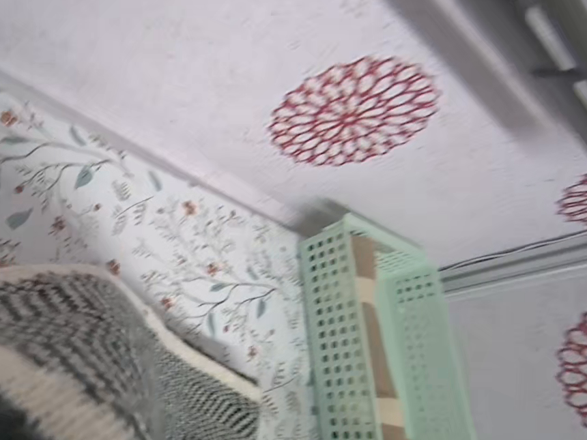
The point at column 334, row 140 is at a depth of 22.9 inches.
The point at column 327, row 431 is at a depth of 23.4 inches.
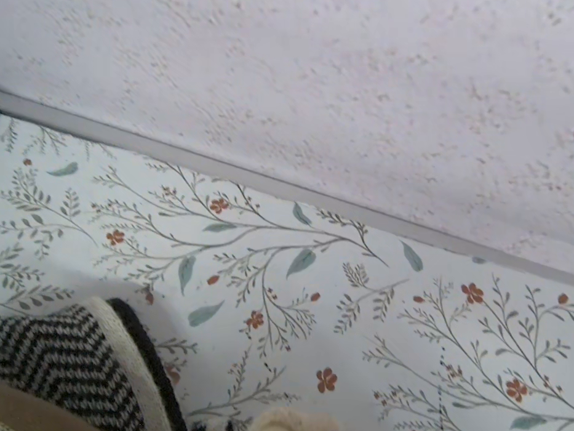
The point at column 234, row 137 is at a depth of 16.5 inches.
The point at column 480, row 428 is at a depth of 11.7 inches.
